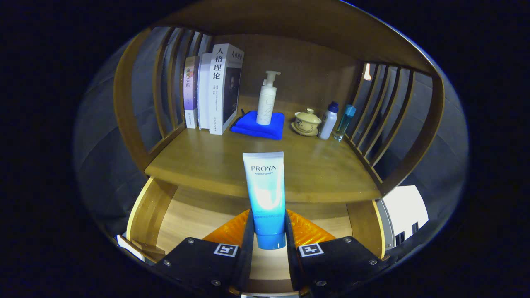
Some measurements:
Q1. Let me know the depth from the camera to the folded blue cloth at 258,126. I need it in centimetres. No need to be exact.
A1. Approx. 36 centimetres

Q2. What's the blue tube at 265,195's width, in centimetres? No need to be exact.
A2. Approx. 3 centimetres

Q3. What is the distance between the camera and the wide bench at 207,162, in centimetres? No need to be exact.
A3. Approx. 25 centimetres

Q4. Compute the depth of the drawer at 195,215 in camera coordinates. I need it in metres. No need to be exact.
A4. Approx. 0.25 metres

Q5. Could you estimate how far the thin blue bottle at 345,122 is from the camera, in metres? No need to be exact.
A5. Approx. 0.38 metres

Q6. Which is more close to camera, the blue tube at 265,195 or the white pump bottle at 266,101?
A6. The blue tube

